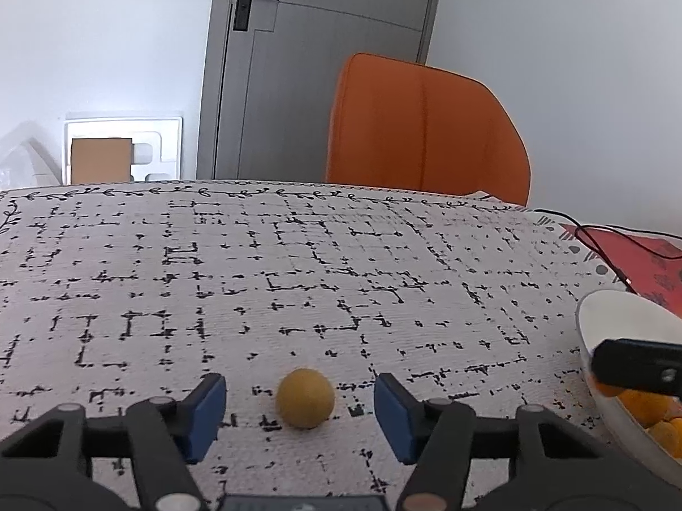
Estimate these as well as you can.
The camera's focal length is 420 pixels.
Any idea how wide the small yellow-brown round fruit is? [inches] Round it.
1 inch

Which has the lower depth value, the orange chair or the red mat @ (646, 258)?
The red mat

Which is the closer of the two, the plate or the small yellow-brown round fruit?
The small yellow-brown round fruit

